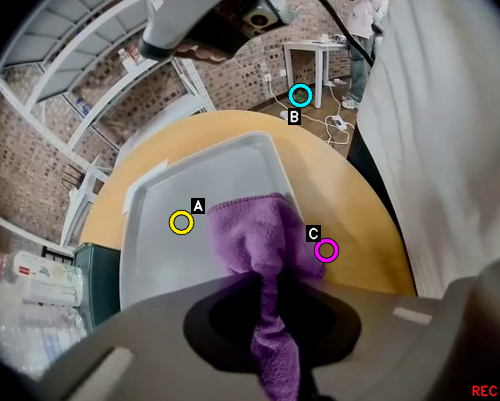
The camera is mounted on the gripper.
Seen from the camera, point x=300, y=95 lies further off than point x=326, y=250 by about 114.1 cm.
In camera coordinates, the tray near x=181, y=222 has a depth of 16.1 cm.
